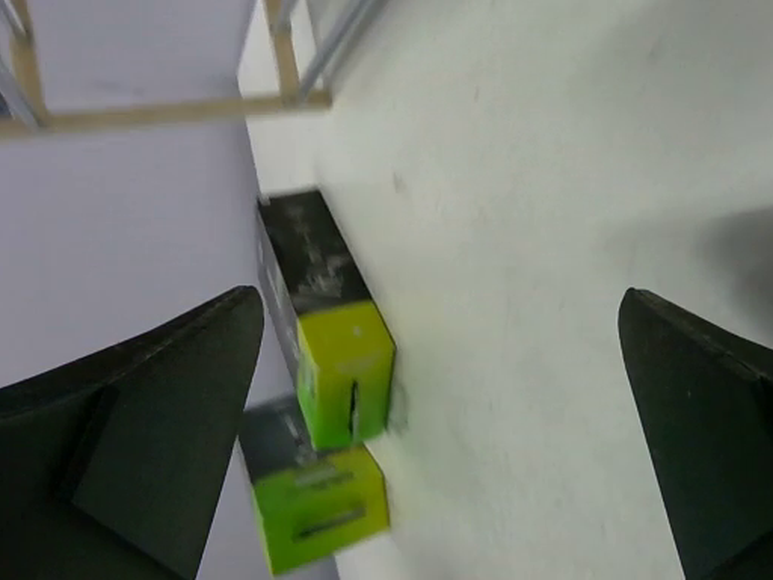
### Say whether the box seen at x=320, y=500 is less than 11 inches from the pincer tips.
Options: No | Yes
No

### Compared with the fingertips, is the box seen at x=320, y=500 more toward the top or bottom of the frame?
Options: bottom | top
bottom

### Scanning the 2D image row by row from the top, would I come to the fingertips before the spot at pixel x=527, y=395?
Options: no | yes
yes

